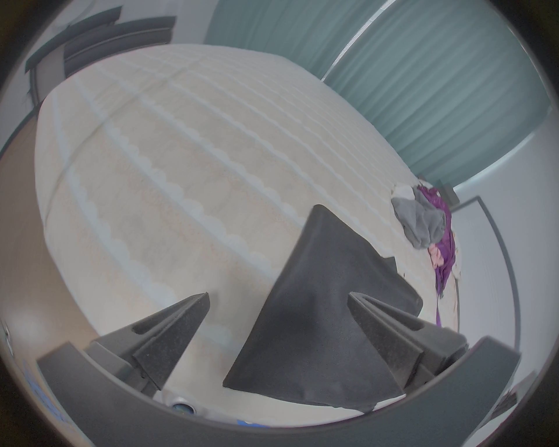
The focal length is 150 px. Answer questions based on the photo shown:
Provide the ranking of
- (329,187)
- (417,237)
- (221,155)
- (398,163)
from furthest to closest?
1. (398,163)
2. (417,237)
3. (329,187)
4. (221,155)

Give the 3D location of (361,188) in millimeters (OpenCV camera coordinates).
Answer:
(188, -81, 311)

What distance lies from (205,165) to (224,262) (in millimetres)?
115

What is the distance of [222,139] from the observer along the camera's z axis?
189 mm

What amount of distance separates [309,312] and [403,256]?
31.3 centimetres

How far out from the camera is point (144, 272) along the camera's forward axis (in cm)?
9.6

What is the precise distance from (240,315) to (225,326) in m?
0.02

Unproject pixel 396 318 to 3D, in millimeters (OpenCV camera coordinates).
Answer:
(55, 44, 52)

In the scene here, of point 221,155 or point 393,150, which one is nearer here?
point 221,155

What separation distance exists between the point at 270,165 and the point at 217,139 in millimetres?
85

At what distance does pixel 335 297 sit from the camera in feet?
0.51

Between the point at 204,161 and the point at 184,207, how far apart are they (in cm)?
6.5

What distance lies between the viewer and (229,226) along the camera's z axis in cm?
14.8

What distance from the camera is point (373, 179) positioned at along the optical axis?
1.217 feet

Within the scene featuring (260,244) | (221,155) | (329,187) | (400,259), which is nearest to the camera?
(260,244)

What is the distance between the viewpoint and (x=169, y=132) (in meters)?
0.16

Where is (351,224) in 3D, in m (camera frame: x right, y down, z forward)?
(0.122, 0.001, 0.239)

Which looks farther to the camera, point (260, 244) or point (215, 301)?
point (260, 244)

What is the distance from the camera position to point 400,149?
43.36 inches

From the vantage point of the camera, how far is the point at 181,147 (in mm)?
156

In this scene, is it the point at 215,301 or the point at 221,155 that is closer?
the point at 215,301

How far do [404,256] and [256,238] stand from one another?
0.36 metres

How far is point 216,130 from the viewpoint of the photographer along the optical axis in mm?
191
